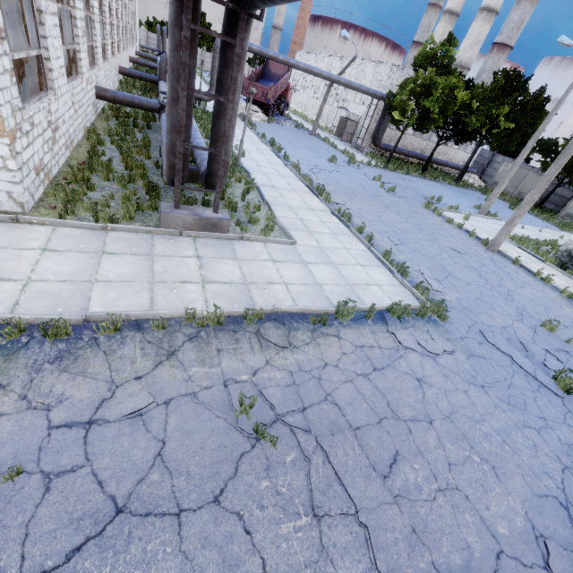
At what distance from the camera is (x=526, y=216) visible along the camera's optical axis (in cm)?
2673

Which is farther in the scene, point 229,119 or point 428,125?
point 428,125

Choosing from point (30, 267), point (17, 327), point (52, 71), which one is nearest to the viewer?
point (17, 327)

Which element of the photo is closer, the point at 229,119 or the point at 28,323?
the point at 28,323

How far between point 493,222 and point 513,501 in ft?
69.0

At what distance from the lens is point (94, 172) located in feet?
29.8

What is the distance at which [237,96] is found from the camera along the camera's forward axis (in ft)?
21.8

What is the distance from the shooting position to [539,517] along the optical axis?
421 cm

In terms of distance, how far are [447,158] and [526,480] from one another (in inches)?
1637

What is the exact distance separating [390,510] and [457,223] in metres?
16.8

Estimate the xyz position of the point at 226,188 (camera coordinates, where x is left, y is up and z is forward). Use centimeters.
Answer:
(216, 350, 1022)

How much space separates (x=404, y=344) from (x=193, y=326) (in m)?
4.53

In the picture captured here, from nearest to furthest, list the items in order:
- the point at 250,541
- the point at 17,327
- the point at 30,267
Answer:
the point at 250,541 < the point at 17,327 < the point at 30,267

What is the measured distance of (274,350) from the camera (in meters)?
5.35

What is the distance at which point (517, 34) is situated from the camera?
261 ft

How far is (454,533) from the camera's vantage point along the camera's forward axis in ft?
12.2

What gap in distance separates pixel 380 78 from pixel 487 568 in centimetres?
3631

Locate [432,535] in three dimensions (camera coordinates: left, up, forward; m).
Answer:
(-1.86, -3.16, 3.63)

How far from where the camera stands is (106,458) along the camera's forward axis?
3340 millimetres

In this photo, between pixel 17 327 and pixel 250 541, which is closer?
pixel 250 541

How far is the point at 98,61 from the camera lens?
14602 mm

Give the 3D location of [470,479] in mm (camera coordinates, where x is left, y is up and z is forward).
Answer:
(-2812, -2949, 4379)

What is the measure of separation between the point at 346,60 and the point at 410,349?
4005 cm
